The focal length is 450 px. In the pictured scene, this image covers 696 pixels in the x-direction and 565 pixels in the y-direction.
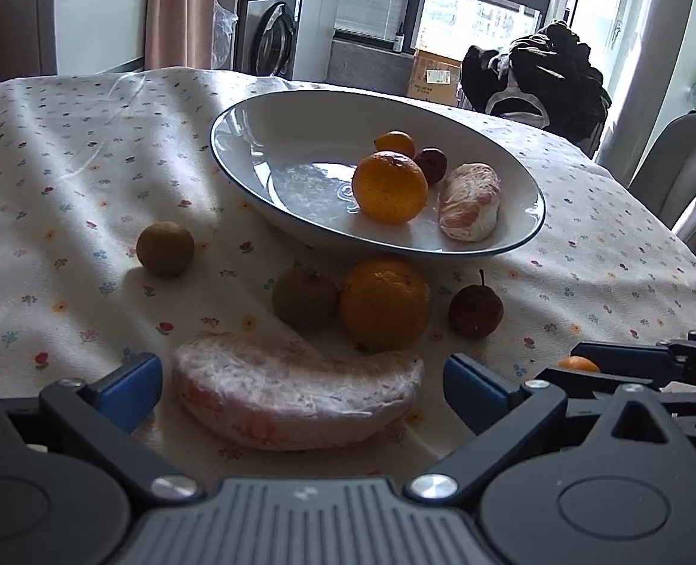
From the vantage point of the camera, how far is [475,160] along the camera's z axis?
0.308m

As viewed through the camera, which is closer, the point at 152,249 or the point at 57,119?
the point at 152,249

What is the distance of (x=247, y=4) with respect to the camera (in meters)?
1.348

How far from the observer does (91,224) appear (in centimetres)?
20.1

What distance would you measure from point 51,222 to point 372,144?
0.750 ft

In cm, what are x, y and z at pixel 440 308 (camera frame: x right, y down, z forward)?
(4.6, 1.3, 21.7)

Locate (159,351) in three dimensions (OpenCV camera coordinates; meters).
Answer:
(-0.072, 0.028, 0.161)

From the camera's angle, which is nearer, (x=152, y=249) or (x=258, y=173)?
(x=152, y=249)

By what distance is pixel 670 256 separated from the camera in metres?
0.323

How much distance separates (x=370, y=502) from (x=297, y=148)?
0.267 meters

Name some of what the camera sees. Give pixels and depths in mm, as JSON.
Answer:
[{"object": "pomelo segment", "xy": [294, 391], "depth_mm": 142}]

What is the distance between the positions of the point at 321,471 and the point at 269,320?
0.069m

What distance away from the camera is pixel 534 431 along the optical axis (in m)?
0.079

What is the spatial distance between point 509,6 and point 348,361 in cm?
281.2

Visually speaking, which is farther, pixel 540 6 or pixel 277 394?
pixel 540 6

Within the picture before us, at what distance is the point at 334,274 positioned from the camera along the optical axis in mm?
218

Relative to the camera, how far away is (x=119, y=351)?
6.18 inches

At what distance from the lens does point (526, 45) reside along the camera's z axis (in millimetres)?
1051
